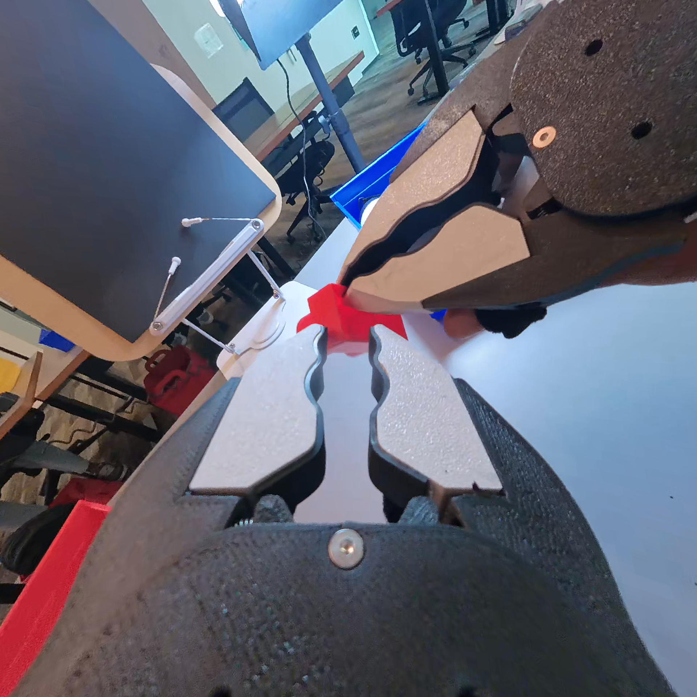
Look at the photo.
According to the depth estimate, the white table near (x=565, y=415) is 9 inches from the camera.
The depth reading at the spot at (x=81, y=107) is 14 inches.
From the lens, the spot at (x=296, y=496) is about 3 inches away.
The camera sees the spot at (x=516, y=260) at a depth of 4 inches.
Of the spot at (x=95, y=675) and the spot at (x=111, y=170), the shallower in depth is the spot at (x=95, y=675).
